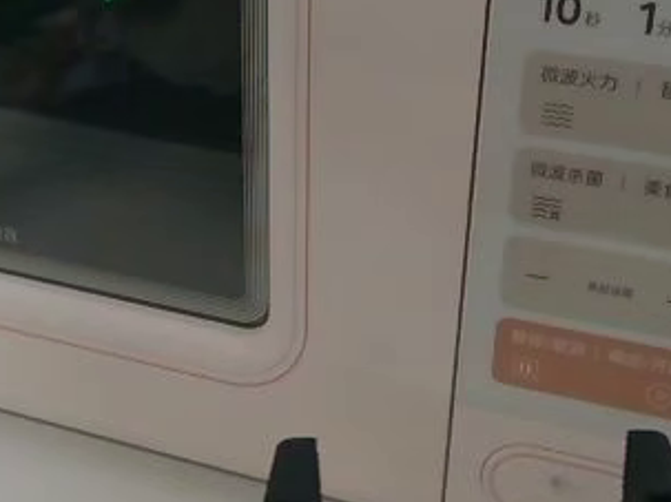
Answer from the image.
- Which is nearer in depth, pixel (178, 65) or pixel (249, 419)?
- Pixel (178, 65).
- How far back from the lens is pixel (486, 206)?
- 23.9 cm.
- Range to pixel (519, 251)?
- 24.2 cm.
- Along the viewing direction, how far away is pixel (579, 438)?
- 26.1 cm.
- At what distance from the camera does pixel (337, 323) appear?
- 27.7 cm.
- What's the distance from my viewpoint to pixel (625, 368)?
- 24.5 cm.
